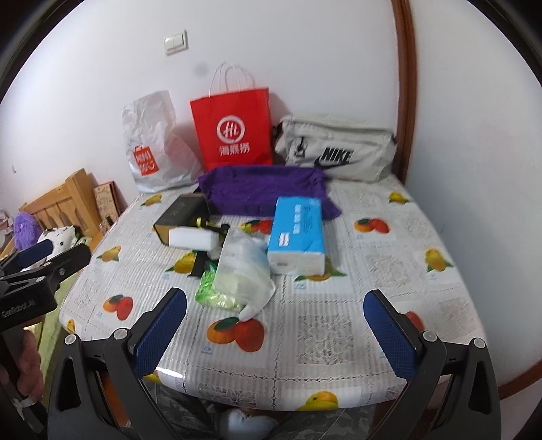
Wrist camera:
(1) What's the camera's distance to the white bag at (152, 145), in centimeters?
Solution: 50.2cm
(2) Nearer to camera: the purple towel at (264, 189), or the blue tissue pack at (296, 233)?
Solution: the blue tissue pack
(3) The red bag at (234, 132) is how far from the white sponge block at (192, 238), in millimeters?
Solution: 392mm
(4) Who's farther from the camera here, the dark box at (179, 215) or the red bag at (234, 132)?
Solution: the red bag
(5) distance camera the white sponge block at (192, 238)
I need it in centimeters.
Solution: 33.4cm
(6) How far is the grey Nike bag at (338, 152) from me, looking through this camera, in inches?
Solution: 21.5in
